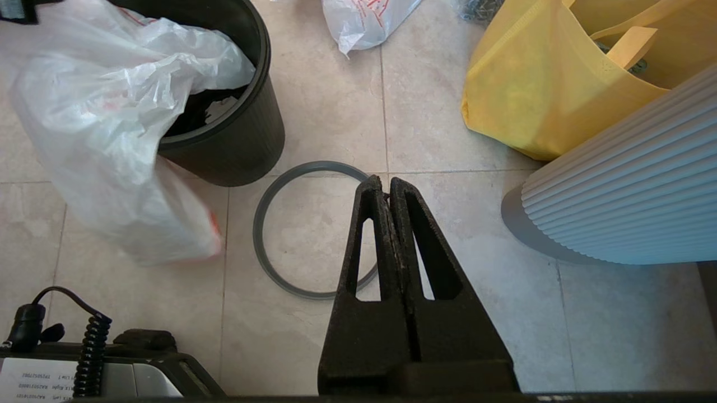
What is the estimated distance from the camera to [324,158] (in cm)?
70.2

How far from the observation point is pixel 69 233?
0.661 metres

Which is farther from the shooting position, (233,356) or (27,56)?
(233,356)

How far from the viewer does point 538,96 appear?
1.818 ft

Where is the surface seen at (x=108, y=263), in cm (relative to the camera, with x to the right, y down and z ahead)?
(-45.9, 11.0, 65.0)

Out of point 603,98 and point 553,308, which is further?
point 553,308

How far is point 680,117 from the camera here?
0.309 m

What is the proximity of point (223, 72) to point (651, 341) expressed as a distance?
0.836m

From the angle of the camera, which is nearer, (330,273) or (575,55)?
(575,55)

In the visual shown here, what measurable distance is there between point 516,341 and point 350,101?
0.544m

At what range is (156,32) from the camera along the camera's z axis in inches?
18.03

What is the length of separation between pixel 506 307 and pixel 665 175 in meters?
0.374

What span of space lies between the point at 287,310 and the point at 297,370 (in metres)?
0.101

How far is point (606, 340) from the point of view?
0.634 meters

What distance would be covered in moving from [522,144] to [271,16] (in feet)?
1.885

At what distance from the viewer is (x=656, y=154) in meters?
0.337

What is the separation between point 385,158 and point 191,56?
37.3 centimetres

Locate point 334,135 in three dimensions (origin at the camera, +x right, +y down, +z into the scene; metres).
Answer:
(-0.052, -0.133, 0.711)

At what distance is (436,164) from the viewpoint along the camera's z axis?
70.1cm

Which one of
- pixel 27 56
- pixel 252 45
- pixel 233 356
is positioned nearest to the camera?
pixel 27 56

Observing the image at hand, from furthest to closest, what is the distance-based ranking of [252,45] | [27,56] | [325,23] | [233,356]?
[325,23], [233,356], [252,45], [27,56]

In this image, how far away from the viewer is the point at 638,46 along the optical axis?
40.5cm

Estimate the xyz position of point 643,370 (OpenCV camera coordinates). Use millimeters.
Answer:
(492, 293, 623)
